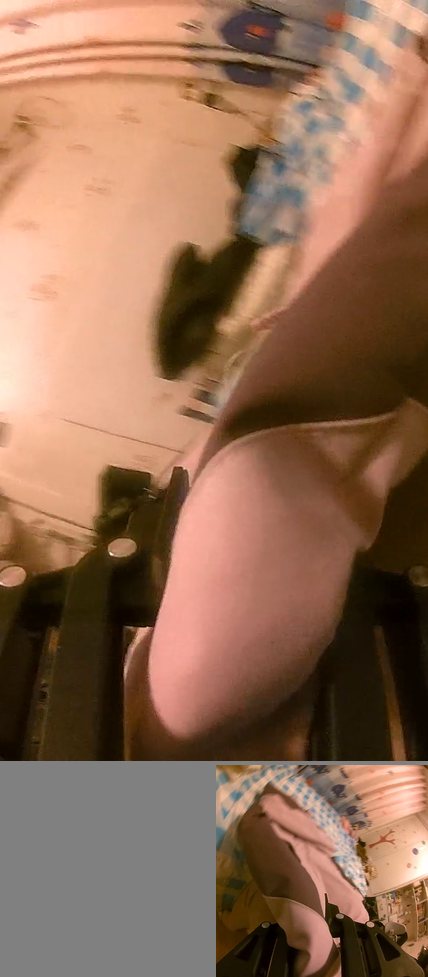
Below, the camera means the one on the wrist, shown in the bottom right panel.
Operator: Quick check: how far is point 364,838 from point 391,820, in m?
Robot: About 0.819 meters.
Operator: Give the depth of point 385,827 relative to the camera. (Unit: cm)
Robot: Its depth is about 176.4 centimeters.
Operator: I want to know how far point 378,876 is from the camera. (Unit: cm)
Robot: About 171.7 centimeters from the camera.
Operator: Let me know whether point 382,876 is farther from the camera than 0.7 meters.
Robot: yes
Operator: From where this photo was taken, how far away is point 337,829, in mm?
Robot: 1181 millimeters.
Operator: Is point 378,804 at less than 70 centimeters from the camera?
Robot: no
